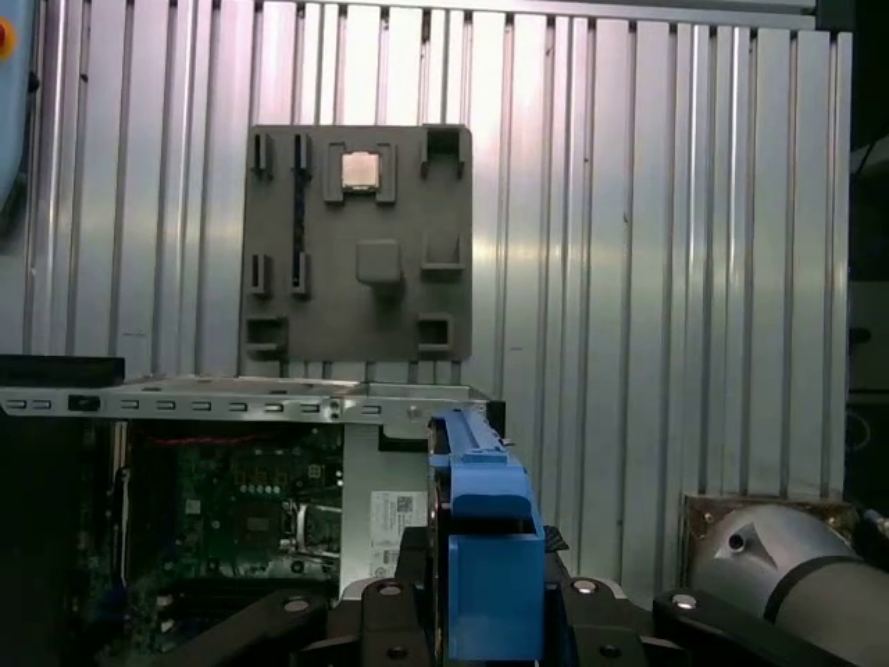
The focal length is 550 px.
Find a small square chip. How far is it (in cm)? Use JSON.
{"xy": [361, 170], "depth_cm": 49.9}
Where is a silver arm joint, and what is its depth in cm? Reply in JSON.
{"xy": [778, 563], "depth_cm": 44.1}
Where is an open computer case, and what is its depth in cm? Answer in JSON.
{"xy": [250, 405], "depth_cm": 33.8}
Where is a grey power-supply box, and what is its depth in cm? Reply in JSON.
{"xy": [392, 517], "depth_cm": 35.4}
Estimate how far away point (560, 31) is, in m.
0.531
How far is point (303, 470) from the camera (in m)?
0.493
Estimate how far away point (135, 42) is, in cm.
51.7
